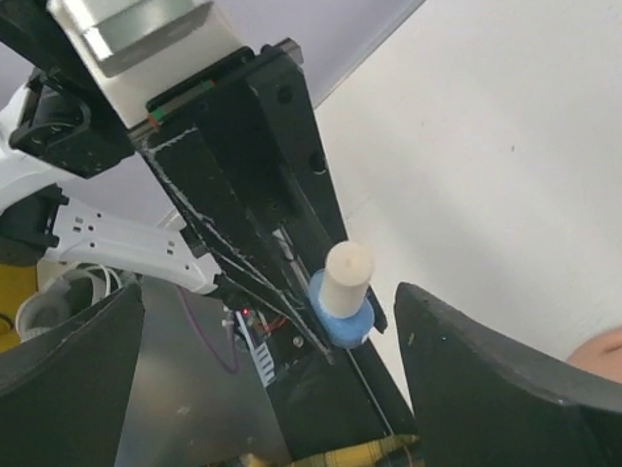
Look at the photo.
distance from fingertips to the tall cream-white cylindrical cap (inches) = 1.1
